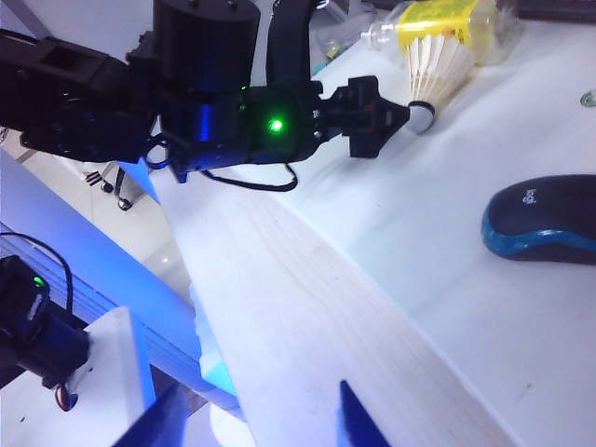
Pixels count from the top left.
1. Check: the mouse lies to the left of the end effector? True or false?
false
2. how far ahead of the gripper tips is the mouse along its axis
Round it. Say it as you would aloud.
sixteen centimetres
